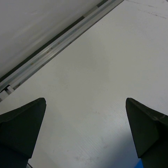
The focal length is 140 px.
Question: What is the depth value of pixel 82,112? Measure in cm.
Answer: 37.4

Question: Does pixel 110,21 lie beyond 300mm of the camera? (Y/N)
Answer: Y

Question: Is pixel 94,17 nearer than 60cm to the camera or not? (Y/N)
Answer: Y

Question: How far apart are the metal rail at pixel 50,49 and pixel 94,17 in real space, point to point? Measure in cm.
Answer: 17.9

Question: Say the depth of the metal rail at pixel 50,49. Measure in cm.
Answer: 42.0

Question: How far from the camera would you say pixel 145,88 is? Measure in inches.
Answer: 15.9

